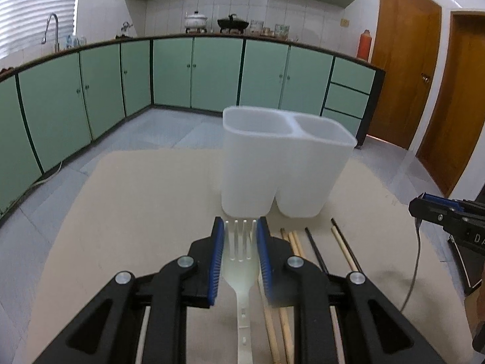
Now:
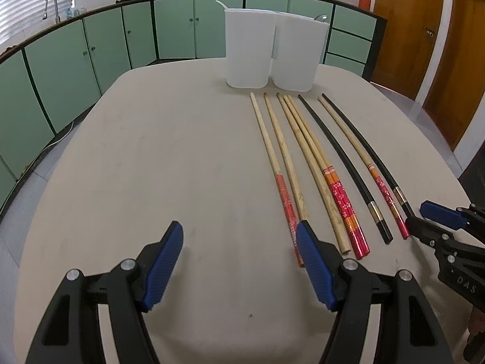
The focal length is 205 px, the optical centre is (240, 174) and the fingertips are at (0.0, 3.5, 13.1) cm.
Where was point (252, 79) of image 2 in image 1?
[253, 209]
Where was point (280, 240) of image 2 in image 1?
out of view
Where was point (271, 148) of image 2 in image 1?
[272, 331]
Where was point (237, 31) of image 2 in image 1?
[242, 157]
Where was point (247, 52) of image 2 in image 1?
[251, 180]
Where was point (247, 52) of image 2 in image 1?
[251, 181]
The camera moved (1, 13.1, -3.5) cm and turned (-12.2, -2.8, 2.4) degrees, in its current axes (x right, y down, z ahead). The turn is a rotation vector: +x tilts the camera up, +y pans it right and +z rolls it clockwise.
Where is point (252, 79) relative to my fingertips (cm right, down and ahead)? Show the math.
In image 1: (253, 209)
Lens distortion: too large to triangulate
Depth ~ 28.6 cm
Right of the camera ~ 1.8 cm
Down from the camera ~ -14.2 cm
Offset = (right, down, depth) - fingertips = (1.8, -14.2, 28.6) - (0.0, 3.5, 13.1) = (1.8, -17.7, 15.5) cm
If I closed now, would that point be between the fingertips? no
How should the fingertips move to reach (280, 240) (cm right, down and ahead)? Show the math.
In image 1: out of view, so can't triangulate
Depth ~ 13.9 cm
Right of the camera ~ 2.9 cm
Down from the camera ~ 4.8 cm
Offset = (right, down, depth) - fingertips = (2.9, 4.8, 13.9) - (0.0, 3.5, 13.1) = (2.9, 1.3, 0.8) cm
If I closed now, would that point be between the fingertips? maybe
